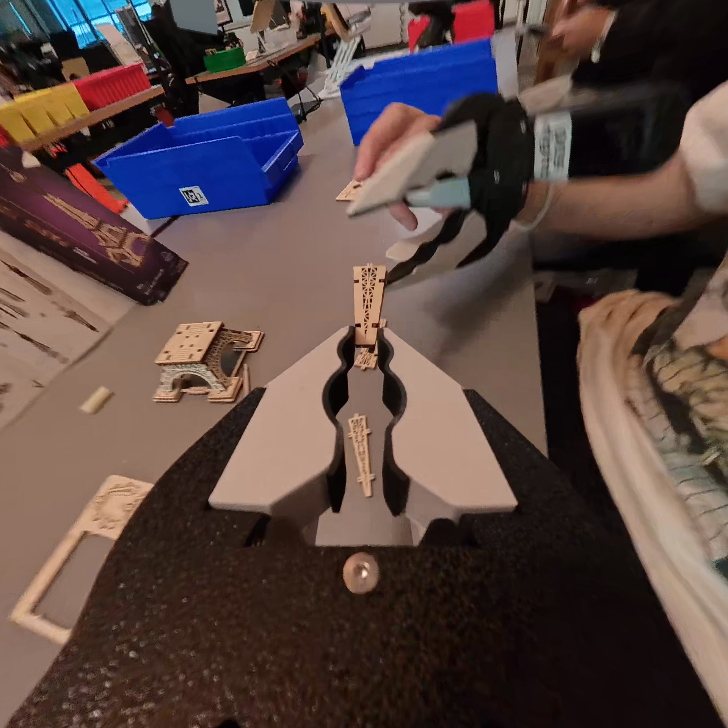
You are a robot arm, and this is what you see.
### Does pixel column 88, row 262 fall at a range of less than 20 centimetres from the camera? Yes or no?
No

### What depth would a depth sensor at the camera report for pixel column 279, row 16 in centimeters?
Somewhere near 311.0 centimetres.

### Which of these two is further from the camera: pixel column 247, row 648, pixel column 275, row 80?
It's pixel column 275, row 80.

### Please report the distance between the lens and pixel column 644, row 226. Report lengths in centimeters.
31.4 centimetres, roughly.

